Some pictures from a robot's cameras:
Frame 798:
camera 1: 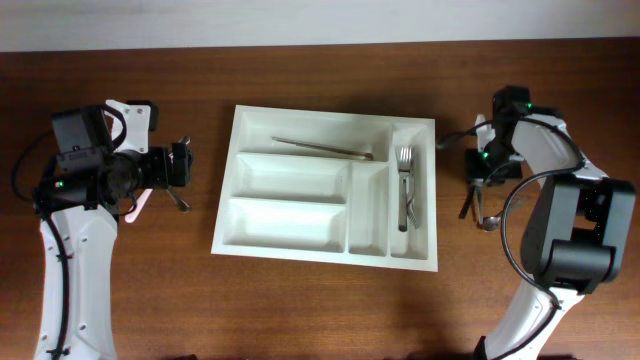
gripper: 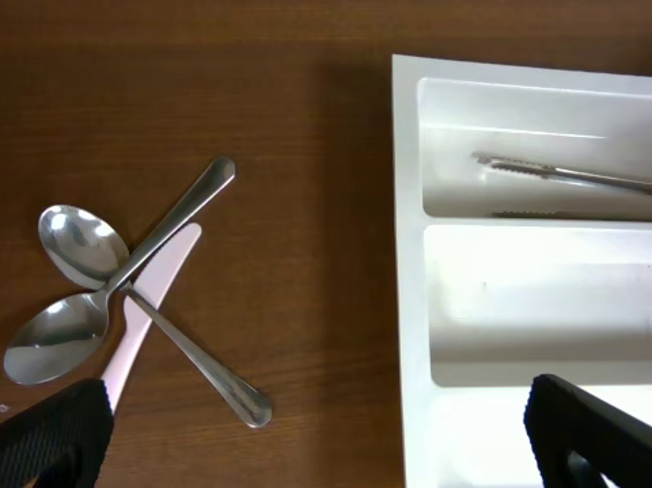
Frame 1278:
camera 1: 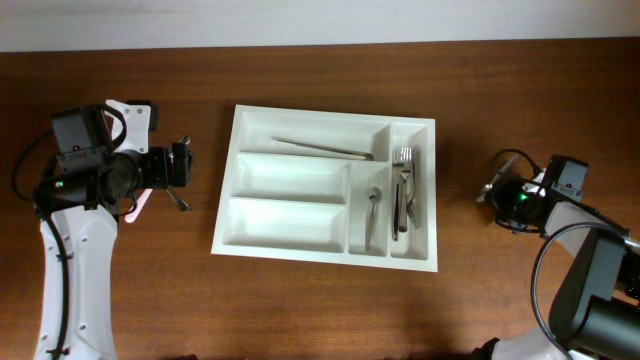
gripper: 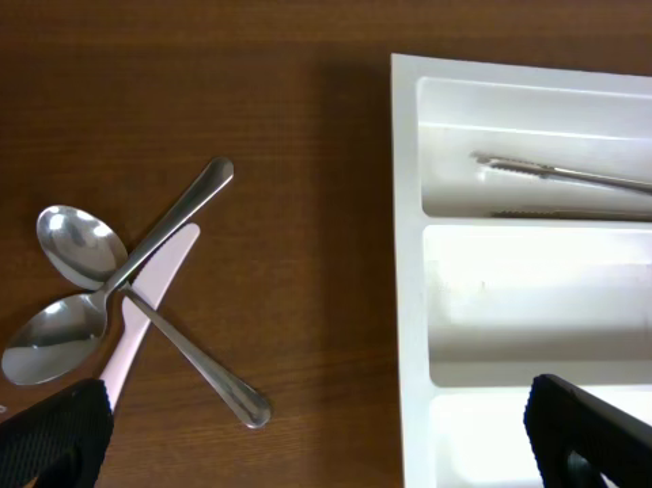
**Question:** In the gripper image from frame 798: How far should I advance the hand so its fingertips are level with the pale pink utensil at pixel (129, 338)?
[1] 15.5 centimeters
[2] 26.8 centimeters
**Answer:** [1]

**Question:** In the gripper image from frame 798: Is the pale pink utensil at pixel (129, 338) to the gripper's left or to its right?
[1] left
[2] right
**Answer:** [1]

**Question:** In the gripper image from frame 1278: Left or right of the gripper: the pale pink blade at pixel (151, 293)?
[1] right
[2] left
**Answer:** [2]

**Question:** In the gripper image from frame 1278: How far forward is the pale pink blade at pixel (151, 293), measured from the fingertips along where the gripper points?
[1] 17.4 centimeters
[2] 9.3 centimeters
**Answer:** [1]

